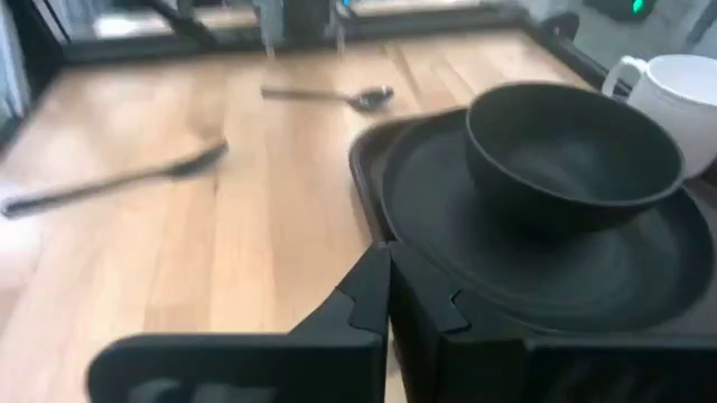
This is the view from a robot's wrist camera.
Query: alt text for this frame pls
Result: A wrist camera view of a wooden table with utensils and some dark dishware, partly blocked by a black gripper.
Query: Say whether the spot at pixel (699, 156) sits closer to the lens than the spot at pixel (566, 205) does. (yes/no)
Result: no
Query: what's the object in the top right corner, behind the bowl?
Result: A white mug
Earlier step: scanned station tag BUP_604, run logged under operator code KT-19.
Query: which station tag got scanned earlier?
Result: The station tag scanned earlier was BUP_604.
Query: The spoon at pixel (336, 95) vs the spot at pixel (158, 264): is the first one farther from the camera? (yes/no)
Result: yes
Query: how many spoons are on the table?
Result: Two spoons
